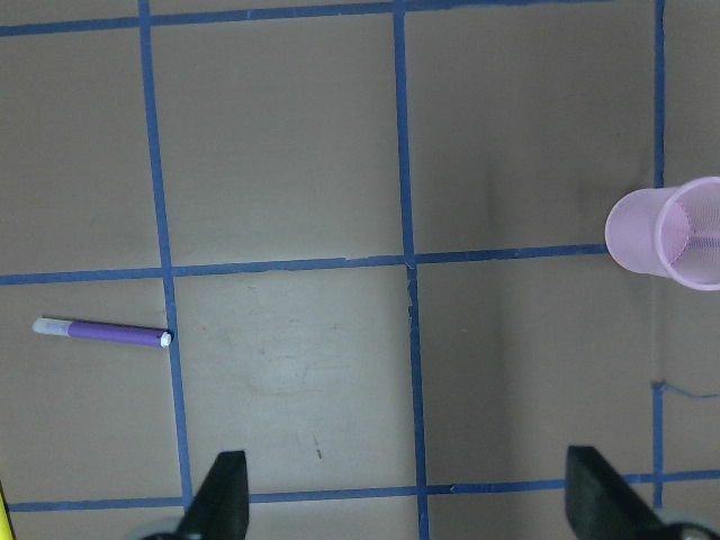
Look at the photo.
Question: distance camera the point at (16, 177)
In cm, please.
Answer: I'd say 50.5 cm.

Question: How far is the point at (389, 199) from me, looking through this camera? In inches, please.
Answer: Roughly 19.9 in.

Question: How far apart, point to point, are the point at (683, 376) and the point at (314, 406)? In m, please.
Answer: Roughly 0.370 m.

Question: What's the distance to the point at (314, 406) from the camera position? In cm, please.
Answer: I'd say 52.6 cm.

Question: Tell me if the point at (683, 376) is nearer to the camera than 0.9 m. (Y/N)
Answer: Y

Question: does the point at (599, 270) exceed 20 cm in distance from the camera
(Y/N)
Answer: Y

